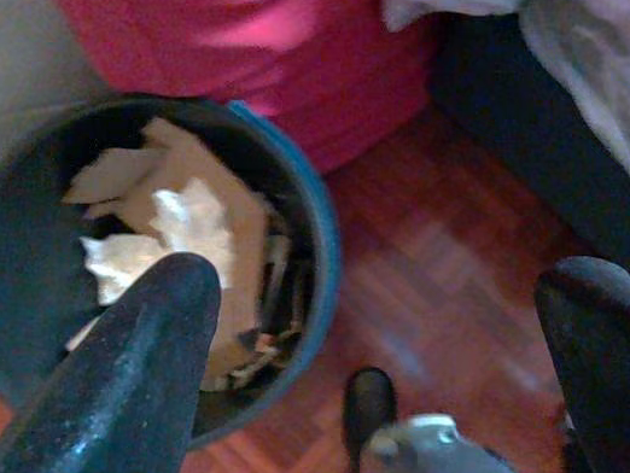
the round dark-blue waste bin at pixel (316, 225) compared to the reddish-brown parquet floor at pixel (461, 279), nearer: The round dark-blue waste bin
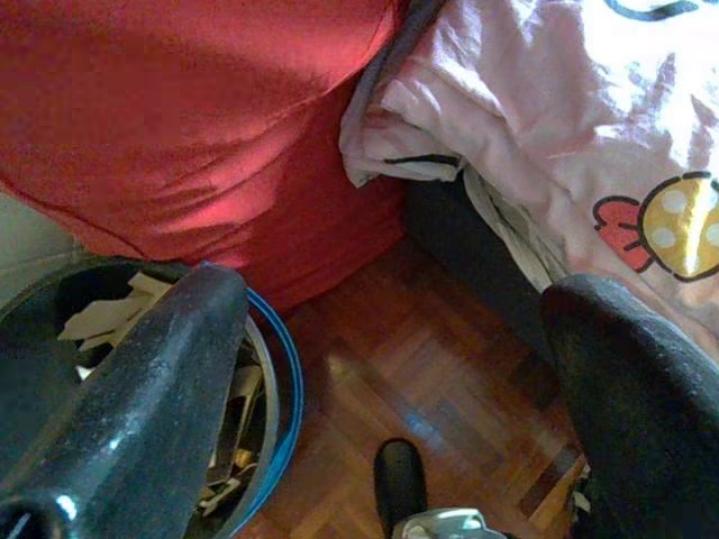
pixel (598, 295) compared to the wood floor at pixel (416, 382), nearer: Pixel (598, 295)
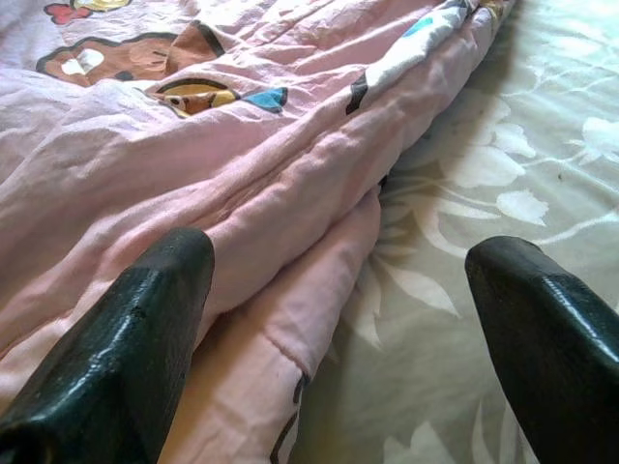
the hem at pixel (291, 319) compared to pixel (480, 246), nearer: Pixel (480, 246)
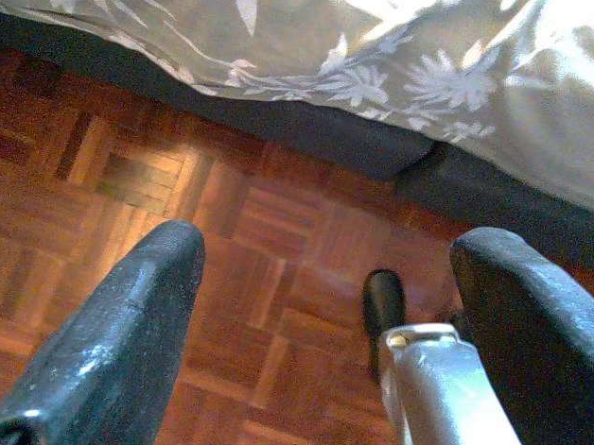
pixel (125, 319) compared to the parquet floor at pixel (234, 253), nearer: Pixel (125, 319)
